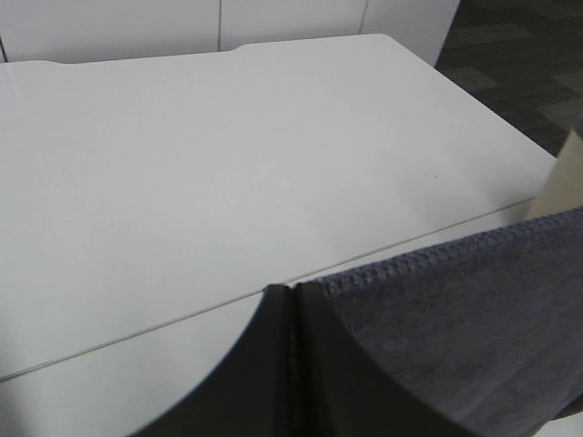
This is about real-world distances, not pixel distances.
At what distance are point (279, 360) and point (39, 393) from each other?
0.423 m

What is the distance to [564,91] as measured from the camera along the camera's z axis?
2.880m

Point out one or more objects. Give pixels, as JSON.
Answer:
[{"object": "towel", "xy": [455, 318]}]

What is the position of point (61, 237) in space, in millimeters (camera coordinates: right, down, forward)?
(-271, 46, 539)

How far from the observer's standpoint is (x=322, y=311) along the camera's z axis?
99 mm

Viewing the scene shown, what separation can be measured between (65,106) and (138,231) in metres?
0.301

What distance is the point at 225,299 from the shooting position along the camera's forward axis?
50.8 centimetres

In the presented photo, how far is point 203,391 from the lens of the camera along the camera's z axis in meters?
0.071

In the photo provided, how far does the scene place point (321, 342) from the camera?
8.7 cm

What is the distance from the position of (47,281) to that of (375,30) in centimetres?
98.8

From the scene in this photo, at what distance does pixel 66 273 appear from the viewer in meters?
0.504

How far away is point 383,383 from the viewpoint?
73 mm

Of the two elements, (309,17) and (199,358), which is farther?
(309,17)

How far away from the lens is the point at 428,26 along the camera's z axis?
129.4 cm

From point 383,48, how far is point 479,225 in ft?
1.873

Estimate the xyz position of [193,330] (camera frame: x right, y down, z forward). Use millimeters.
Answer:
(-101, 138, 475)

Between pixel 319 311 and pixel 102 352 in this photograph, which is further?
pixel 102 352

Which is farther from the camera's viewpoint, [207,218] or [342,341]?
[207,218]
